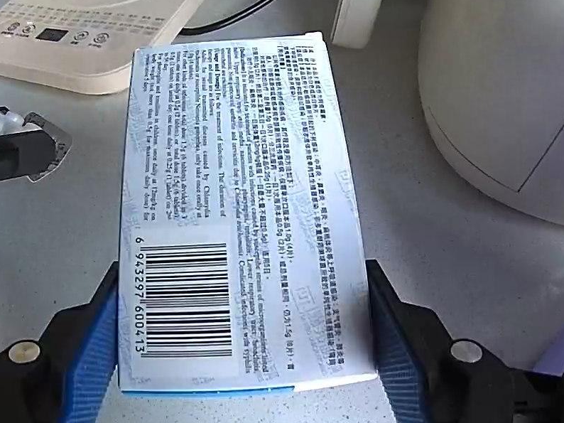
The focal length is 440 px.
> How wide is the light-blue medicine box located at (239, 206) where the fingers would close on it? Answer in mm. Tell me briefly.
The light-blue medicine box located at (239, 206) measures 62 mm across.
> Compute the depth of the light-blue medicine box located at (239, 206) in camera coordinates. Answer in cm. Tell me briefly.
The range from the camera to the light-blue medicine box located at (239, 206) is 11.1 cm.
